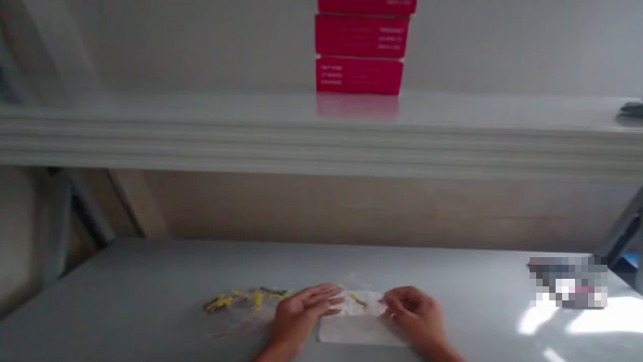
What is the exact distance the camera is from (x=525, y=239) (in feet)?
3.268

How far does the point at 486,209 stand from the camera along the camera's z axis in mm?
1003

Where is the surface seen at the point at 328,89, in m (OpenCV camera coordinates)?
(0.012, -0.147, 0.471)

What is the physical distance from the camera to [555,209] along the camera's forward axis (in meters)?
0.973

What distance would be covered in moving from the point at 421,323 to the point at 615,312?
843 millimetres

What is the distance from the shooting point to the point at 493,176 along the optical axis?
25.4 cm

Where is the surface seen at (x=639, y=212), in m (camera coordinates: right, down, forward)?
(0.654, 0.081, 0.639)

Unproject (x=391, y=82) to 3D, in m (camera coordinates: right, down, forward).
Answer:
(0.088, -0.156, 0.455)

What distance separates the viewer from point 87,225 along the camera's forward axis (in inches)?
31.35

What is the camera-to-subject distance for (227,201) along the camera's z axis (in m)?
1.010

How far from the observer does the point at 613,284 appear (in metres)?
0.599

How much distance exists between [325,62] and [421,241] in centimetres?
80.6

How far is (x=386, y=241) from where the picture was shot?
1066 mm

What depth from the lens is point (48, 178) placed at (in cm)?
75.1
